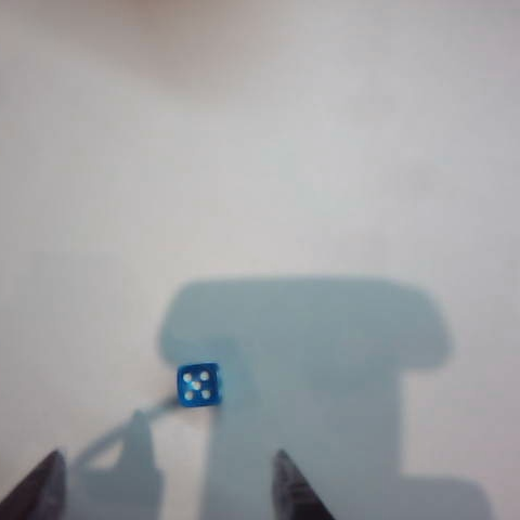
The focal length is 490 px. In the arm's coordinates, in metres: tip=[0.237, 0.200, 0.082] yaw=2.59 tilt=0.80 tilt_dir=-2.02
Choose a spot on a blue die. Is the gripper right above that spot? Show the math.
Blue die: pixel (199, 384)
Going straight down, the gripper lands at: (204, 427)
Error right in the picture ≈ -0.001 m
Error up in the picture ≈ 0.013 m
Picture right, in the arm's axes = (cos(yaw), sin(yaw)) = (cos(2.59), sin(2.59)) = (-0.852, 0.524)
Picture up, in the arm's axes = (-sin(yaw), cos(yaw)) = (-0.524, -0.852)
Move = error right × picture right + error up × picture up = -0.001 × (-0.852, 0.524) + 0.013 × (-0.524, -0.852) = (-0.006, -0.012) m
Target = tip + move = (0.237, 0.200) + (-0.006, -0.012) = (0.231, 0.188) m
Distance to move = √((-0.006)² + (-0.012)²) = 0.013 m
Lined up (within 0.02 m)? 0.013 < 0.02, so yes
